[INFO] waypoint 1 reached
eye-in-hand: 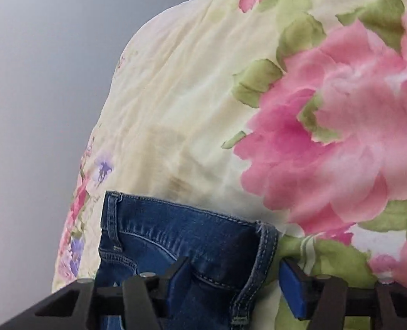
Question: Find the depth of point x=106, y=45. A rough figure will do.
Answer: 1.6 metres

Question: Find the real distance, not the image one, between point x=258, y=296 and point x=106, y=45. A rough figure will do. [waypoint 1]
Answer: 1.8 metres

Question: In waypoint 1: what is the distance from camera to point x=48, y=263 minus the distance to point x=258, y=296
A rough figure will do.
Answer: 1.6 metres

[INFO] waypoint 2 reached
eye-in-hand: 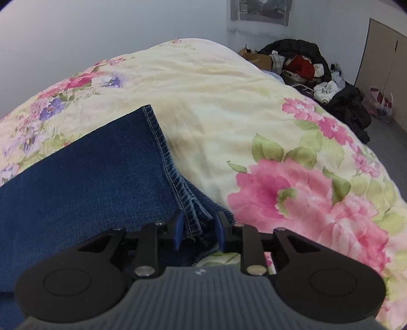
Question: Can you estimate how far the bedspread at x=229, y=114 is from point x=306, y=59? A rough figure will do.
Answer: 1.9 metres

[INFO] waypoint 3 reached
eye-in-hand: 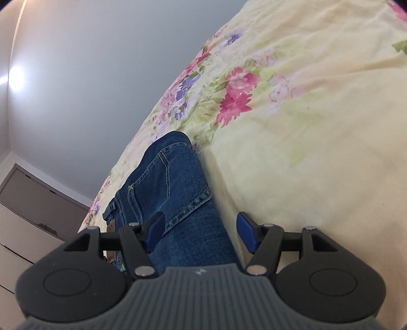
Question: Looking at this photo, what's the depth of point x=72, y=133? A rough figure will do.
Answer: 1.9 metres

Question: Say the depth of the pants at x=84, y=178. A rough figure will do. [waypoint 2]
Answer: 0.2 metres

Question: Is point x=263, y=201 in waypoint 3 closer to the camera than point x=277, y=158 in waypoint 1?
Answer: Yep

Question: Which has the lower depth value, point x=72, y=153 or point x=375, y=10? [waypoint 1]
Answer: Point x=375, y=10

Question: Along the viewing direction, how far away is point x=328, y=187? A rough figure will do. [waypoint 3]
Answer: 0.1 metres

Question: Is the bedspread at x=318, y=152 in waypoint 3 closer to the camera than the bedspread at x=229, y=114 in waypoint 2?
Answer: Yep

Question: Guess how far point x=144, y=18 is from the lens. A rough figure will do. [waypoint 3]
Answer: 1.2 metres

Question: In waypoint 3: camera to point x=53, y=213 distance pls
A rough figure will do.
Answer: 2.1 metres

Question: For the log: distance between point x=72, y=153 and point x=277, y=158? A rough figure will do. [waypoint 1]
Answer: 1.8 metres

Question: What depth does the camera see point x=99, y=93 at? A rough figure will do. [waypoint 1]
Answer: 1.7 metres

